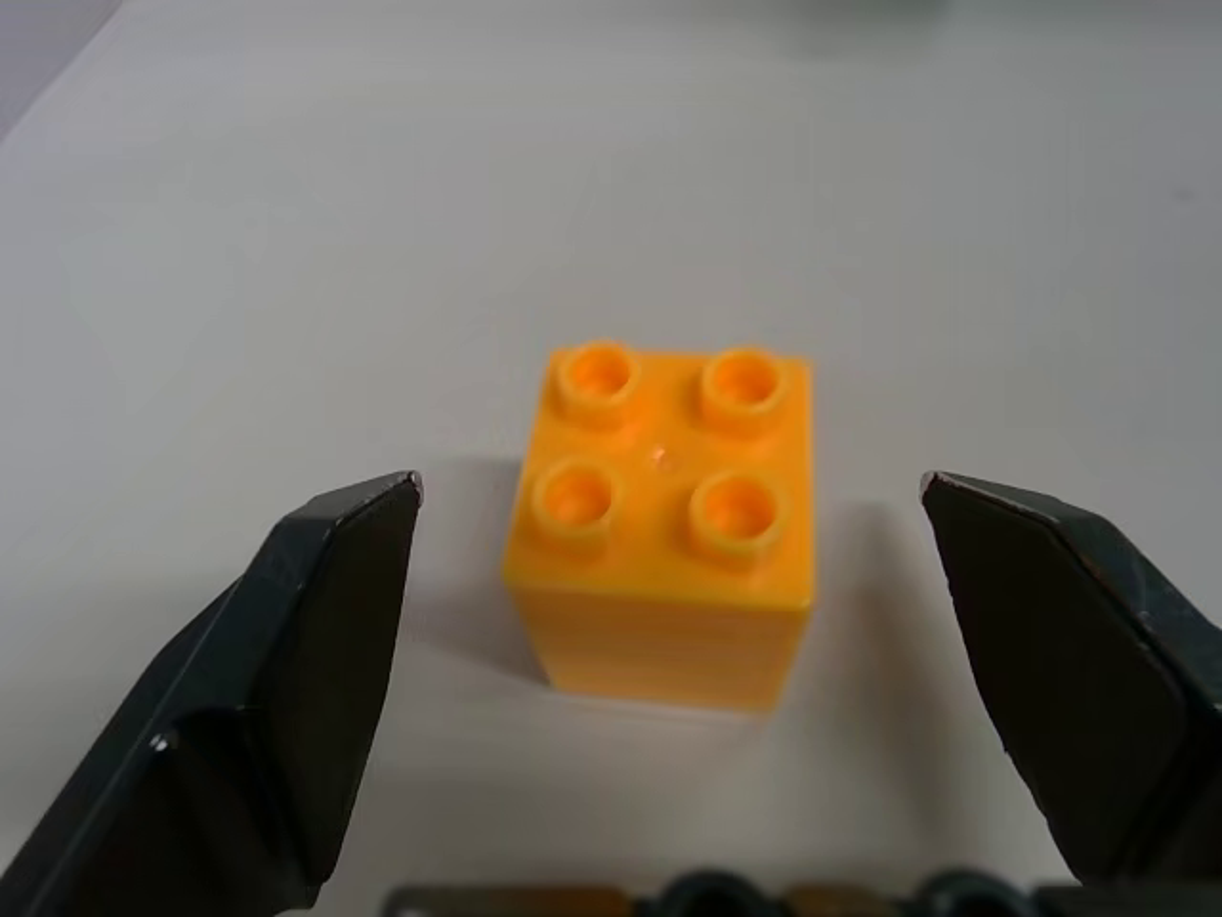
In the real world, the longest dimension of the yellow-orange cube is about 43 mm.
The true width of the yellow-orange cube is 30 mm.
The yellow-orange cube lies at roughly 76 mm from the camera.
